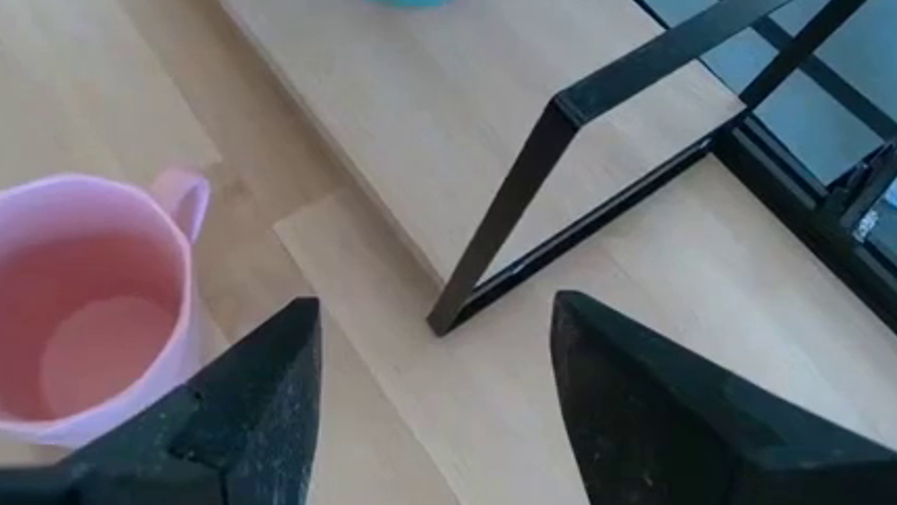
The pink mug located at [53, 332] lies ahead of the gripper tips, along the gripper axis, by 17.0 centimeters.
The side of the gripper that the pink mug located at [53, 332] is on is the left.
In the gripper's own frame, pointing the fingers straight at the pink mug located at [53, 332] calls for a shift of 15.4 centimeters left and 9.7 centimeters down.
